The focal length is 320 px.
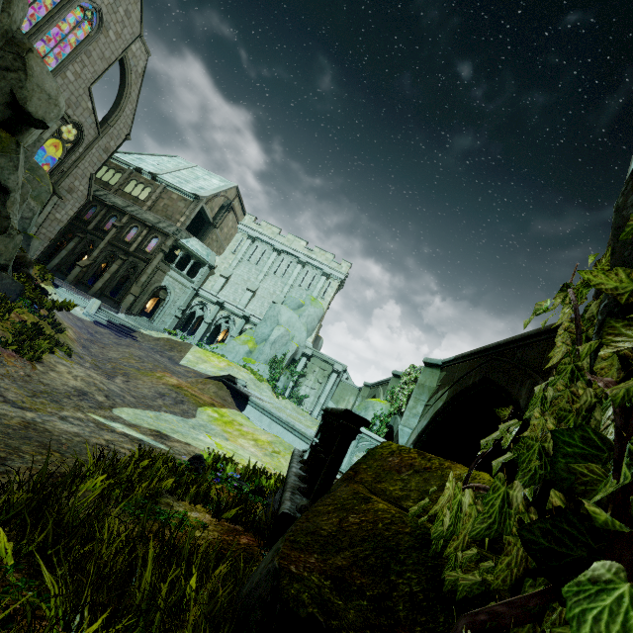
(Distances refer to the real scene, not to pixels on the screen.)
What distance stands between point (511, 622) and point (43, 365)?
9776 mm

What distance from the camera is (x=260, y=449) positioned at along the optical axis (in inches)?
399

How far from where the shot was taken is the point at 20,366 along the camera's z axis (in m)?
6.92

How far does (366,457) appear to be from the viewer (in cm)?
315

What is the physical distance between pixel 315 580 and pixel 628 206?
253 centimetres

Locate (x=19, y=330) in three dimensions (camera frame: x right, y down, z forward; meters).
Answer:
(-7.43, 0.36, 7.91)

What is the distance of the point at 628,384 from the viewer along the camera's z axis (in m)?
1.11

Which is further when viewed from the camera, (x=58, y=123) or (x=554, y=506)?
(x=58, y=123)

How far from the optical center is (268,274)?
117 ft

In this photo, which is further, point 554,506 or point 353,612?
point 353,612

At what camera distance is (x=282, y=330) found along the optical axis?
3081cm

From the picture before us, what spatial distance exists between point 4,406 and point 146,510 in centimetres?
438

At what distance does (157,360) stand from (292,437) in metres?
10.6

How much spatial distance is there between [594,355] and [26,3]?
13597 millimetres

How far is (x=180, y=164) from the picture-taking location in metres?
39.8

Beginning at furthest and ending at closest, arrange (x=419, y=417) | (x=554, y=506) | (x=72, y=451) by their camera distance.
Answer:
(x=419, y=417) > (x=72, y=451) > (x=554, y=506)

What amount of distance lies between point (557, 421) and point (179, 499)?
4.16m

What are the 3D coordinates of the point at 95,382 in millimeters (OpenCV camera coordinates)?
(-6008, 1788, 8602)

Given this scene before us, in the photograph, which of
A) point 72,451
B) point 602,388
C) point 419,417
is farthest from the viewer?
point 419,417

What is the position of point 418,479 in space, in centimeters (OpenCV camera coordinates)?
(93, 148, 288)

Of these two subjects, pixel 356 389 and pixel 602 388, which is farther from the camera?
pixel 356 389

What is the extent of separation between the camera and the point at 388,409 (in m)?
16.2

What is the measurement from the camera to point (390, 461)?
10.2 feet
